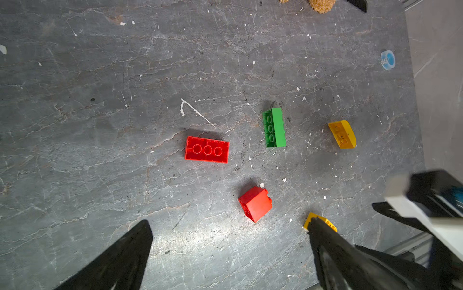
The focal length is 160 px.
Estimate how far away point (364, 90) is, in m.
0.435
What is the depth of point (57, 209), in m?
0.189
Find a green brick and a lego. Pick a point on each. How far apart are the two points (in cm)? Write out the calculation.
Green brick: pixel (274, 131), depth ≈ 28.4 cm
Lego: pixel (203, 149), depth ≈ 23.7 cm
Offset in the image plane ≈ 11.9 cm
Depth offset = 28.4 - 23.7 = 4.7 cm
Straight-line distance = √(offset in the image plane² + depth offset²) = √(11.9² + 4.7²) = 12.8 cm
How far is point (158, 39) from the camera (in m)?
0.247
